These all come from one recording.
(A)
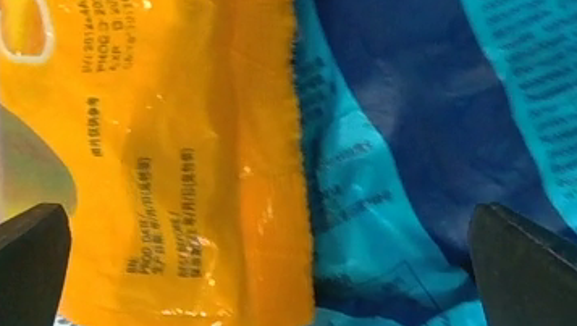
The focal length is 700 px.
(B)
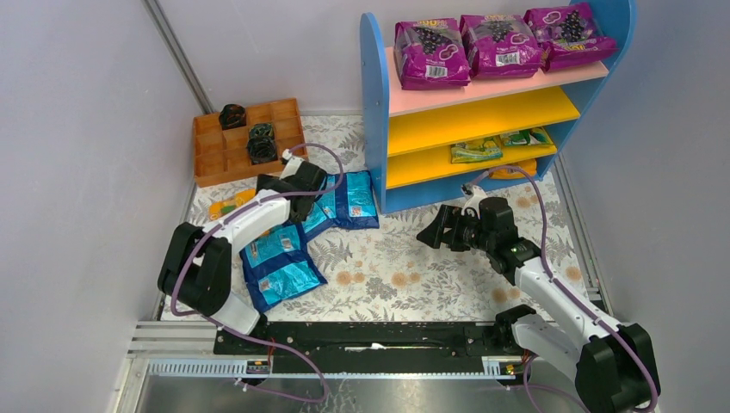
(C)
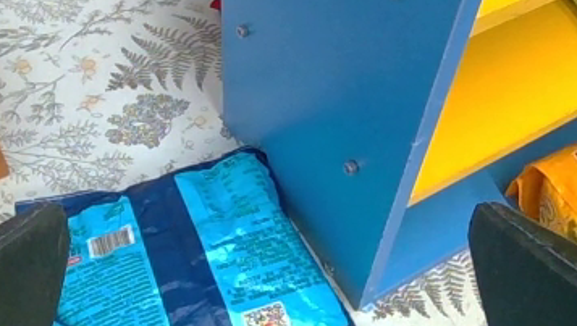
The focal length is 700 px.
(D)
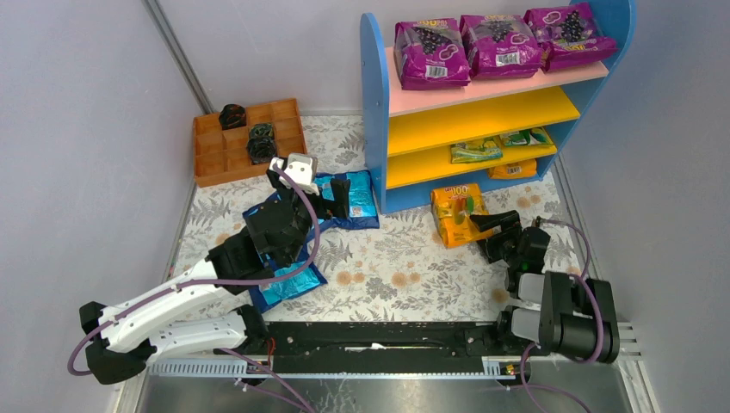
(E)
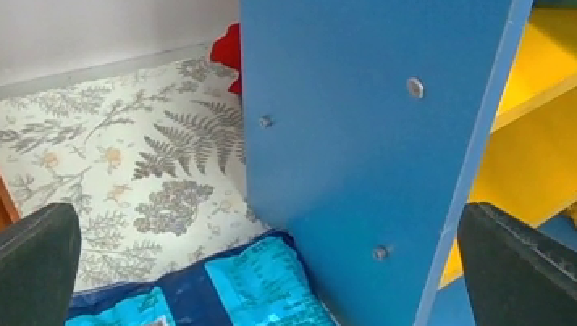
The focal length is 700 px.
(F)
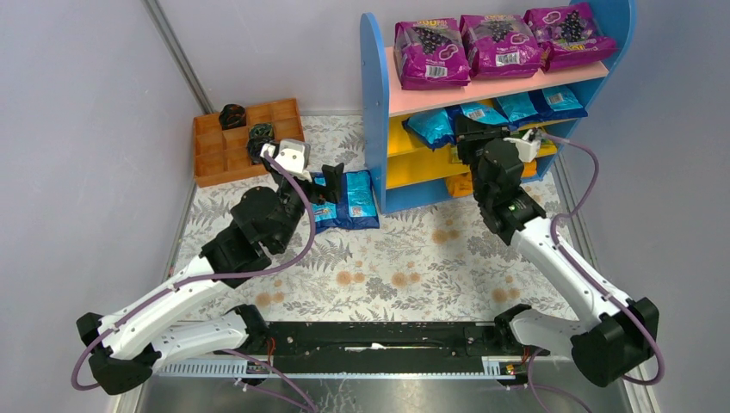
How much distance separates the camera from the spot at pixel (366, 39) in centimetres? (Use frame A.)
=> Estimated at 17.7 cm.
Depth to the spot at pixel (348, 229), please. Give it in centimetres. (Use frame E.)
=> Around 45.0 cm.
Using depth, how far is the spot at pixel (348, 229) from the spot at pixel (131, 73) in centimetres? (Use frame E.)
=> My estimate is 36.0 cm.
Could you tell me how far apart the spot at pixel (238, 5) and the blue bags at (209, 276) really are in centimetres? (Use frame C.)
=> Estimated: 18.0 cm.
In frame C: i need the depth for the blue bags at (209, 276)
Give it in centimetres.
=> It's roughly 45.9 cm from the lens.
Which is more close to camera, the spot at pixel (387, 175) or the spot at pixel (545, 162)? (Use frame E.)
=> Going with the spot at pixel (387, 175).
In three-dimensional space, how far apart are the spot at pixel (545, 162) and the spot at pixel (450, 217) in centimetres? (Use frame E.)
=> Best guess: 14.6 cm.
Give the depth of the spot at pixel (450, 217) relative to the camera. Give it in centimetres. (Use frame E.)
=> Roughly 34.6 cm.
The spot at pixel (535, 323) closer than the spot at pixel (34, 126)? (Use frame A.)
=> yes
